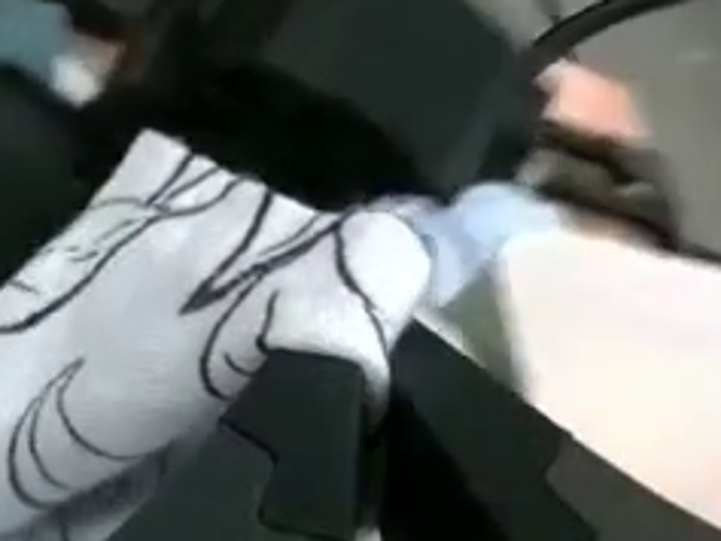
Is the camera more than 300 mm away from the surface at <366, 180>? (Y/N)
N

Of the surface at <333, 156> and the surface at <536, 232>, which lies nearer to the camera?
surface at <333, 156>

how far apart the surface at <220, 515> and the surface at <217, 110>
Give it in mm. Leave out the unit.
142

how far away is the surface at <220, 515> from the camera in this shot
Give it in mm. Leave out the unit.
63

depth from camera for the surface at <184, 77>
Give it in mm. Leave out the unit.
196

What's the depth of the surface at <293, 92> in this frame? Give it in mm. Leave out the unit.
177

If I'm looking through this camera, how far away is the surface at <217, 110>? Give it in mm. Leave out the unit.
195

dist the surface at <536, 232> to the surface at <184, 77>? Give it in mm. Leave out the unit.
150

